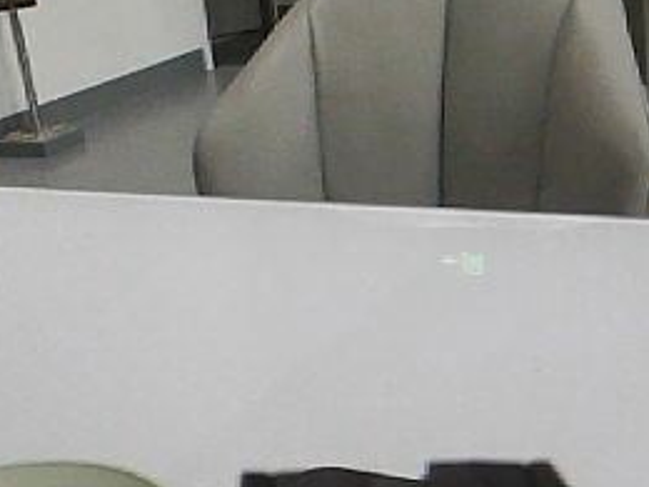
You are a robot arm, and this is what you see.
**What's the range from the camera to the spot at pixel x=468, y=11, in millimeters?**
1266 mm.

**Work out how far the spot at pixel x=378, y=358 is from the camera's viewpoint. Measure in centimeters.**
74 cm.

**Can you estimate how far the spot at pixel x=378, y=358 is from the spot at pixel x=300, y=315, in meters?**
0.10 m.

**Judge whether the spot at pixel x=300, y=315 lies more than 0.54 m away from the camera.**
Yes.

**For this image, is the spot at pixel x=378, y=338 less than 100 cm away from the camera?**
Yes.

